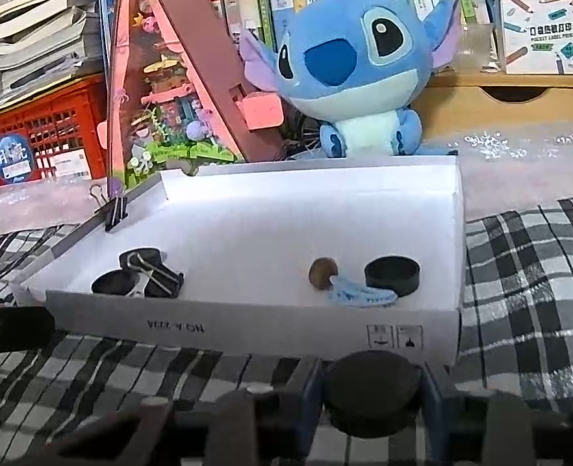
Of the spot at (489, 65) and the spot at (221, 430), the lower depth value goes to the spot at (221, 430).
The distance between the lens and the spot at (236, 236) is 39 cm.
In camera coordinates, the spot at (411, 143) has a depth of 42 cm.
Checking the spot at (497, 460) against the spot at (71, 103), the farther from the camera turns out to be the spot at (71, 103).
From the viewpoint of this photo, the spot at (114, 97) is 47 cm away.
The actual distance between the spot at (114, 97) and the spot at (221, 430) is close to 46 cm.
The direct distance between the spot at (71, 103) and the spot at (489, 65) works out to 52 cm.
